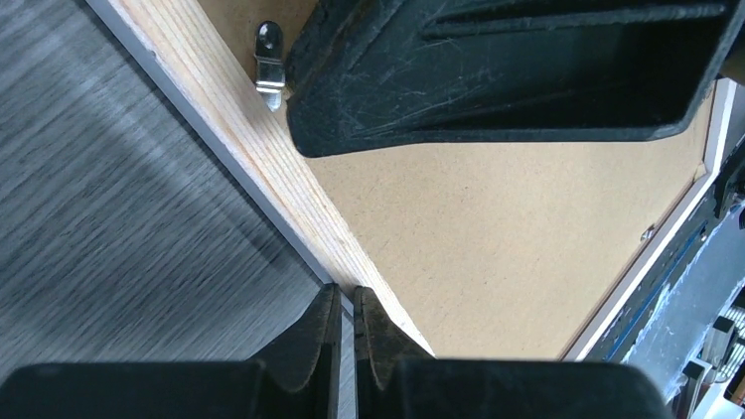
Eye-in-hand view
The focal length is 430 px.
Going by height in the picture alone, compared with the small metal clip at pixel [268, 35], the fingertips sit lower.
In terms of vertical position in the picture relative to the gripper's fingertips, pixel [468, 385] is further down.
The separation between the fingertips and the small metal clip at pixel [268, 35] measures 3.3 inches.
